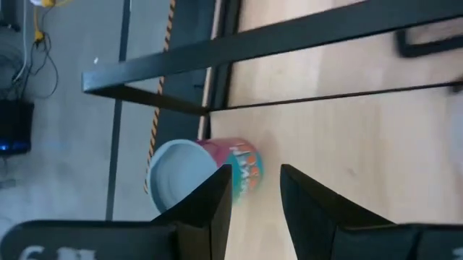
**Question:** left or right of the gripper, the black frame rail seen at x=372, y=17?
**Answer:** That's right.

